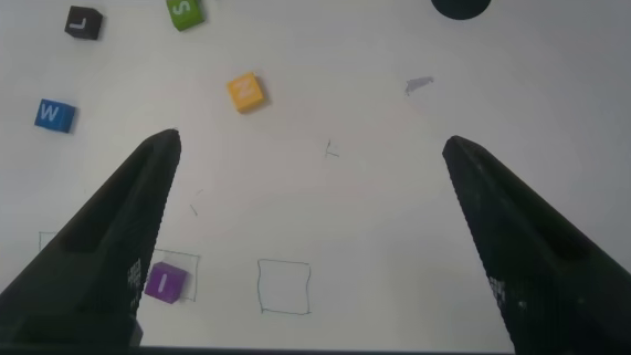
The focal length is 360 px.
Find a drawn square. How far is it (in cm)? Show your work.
Position in the image: (284, 275)
Edges: (283, 312), (284, 261)
Apparent size = sqrt((284 - 283)^2 + (312 - 261)^2) = 51 px
Physical size ≈ 4.7 cm
Depth = focal length * physical size / apparent size = 360 * 4.7 / 51 = 33.2 cm
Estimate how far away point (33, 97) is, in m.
0.39
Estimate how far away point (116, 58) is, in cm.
38.4
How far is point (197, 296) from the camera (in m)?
0.35
